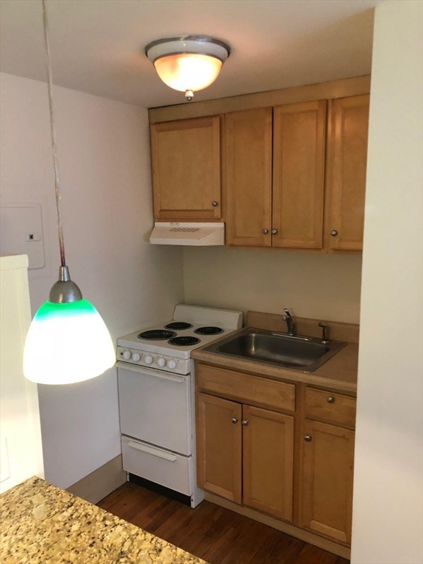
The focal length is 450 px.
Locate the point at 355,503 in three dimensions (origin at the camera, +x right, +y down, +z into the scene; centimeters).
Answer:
(58, 89, 181)

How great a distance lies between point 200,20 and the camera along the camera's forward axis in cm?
152

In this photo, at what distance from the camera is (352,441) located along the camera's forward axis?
218 cm

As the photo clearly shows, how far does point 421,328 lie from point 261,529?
64.1 inches

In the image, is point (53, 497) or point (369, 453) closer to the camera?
point (53, 497)

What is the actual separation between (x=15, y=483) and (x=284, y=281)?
6.38 ft

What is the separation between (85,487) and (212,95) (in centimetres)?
241

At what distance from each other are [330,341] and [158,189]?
145cm

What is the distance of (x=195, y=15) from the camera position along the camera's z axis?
148 centimetres

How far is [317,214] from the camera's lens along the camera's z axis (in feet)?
7.94

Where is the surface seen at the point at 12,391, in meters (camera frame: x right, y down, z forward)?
(-0.67, 0.37, 1.53)

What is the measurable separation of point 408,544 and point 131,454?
5.67ft

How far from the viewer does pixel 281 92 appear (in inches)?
96.0

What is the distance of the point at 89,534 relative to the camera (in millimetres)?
1237

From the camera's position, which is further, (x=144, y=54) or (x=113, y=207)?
(x=113, y=207)

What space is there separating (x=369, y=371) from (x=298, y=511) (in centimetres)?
112

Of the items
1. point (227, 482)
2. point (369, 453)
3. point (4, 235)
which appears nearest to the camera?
point (369, 453)

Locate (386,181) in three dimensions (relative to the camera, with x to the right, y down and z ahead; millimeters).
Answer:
(611, -349, 1574)

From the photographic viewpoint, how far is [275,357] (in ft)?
9.50

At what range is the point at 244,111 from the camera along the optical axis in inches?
101

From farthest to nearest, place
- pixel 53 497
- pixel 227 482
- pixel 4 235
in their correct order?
1. pixel 227 482
2. pixel 4 235
3. pixel 53 497

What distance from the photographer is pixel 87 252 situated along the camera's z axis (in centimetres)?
257

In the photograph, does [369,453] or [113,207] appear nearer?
[369,453]
